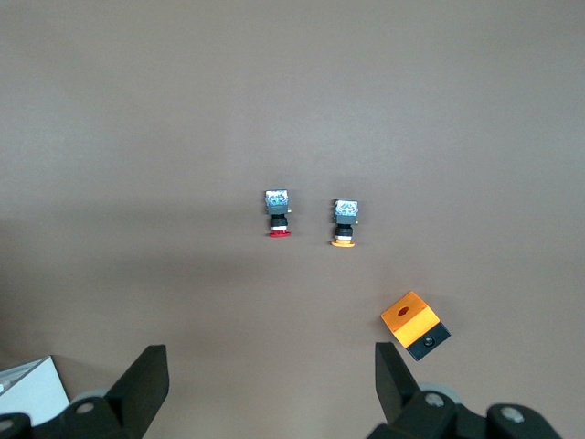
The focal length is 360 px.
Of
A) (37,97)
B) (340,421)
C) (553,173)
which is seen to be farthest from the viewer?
(340,421)

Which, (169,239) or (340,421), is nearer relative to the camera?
(169,239)

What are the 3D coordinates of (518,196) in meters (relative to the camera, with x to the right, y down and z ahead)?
(0.385, -0.043, 0.603)

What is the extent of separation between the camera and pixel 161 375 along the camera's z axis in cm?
14.2

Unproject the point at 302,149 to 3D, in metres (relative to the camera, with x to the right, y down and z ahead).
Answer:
(0.012, -0.117, 0.581)

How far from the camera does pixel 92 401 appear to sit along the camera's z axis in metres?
0.109

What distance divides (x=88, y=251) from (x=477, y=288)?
0.680 m

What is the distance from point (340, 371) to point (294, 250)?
24.3 centimetres

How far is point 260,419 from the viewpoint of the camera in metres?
0.653

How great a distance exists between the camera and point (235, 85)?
564 mm

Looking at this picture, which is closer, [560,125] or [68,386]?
[560,125]

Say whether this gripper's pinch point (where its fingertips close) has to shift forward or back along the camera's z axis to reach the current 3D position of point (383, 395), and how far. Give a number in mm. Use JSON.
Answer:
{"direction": "back", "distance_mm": 26}

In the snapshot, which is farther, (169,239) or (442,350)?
(442,350)

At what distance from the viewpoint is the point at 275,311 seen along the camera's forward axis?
62.2 cm

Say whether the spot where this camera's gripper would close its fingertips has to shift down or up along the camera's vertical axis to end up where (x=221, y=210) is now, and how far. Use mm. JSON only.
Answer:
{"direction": "up", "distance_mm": 77}

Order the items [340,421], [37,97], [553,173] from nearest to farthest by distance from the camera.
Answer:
[37,97]
[553,173]
[340,421]

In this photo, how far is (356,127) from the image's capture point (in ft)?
1.900

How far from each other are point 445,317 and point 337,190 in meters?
0.302

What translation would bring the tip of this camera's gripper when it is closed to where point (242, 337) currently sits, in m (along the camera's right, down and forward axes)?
(-0.082, 0.146, 0.463)

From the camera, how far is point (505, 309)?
632 millimetres

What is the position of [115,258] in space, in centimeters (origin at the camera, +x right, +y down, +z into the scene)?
(-30.5, 6.4, 60.0)

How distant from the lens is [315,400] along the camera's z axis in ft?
2.133

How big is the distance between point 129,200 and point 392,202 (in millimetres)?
441

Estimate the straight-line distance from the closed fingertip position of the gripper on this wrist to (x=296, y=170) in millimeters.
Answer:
446

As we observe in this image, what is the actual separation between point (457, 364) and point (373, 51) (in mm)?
568

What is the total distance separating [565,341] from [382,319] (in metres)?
0.345

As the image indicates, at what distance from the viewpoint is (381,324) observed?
63.0 cm
